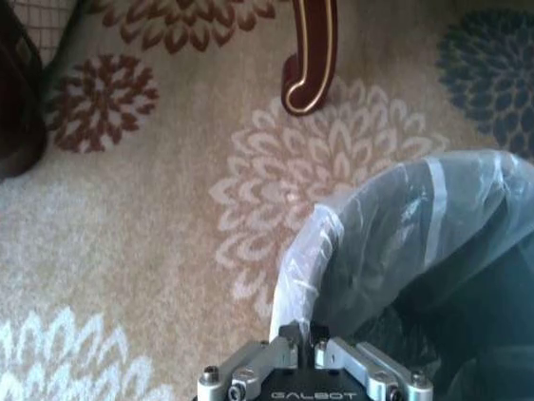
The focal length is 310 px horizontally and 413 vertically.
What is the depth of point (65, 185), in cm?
57.4
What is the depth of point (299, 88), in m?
0.617
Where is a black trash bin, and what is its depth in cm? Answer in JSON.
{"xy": [426, 247], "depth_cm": 24.8}
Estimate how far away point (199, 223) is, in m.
0.538
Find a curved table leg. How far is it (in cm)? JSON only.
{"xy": [308, 57], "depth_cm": 57.5}
